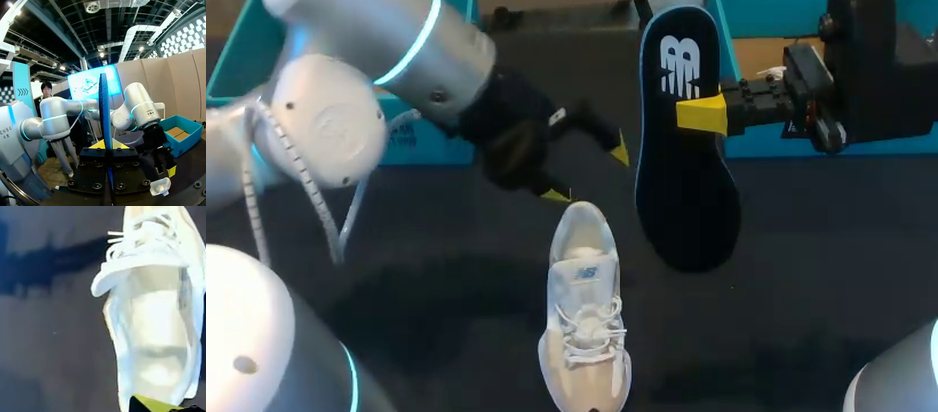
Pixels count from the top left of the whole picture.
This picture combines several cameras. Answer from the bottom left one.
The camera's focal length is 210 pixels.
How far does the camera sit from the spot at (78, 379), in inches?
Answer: 13.8in
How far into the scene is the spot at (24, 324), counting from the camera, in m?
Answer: 0.424m
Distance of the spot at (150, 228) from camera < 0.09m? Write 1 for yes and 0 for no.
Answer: 0
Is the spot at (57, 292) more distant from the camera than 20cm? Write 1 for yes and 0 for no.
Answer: 1
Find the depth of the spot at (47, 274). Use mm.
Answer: 395mm
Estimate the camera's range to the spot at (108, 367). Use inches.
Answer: 12.7in
